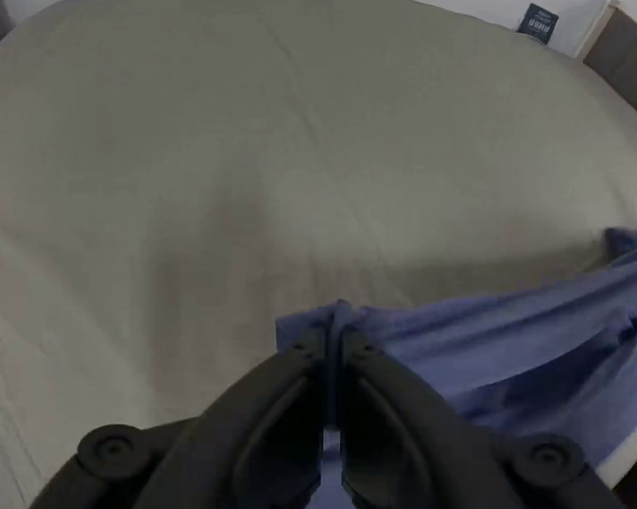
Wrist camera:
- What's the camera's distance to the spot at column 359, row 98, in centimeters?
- roughly 35.8 cm
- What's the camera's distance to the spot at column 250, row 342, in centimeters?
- roughly 22.4 cm
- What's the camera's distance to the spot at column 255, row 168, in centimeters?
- roughly 28.7 cm
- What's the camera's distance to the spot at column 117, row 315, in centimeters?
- roughly 21.3 cm
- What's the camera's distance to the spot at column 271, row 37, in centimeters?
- roughly 40.7 cm
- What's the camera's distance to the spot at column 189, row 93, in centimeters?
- roughly 32.2 cm
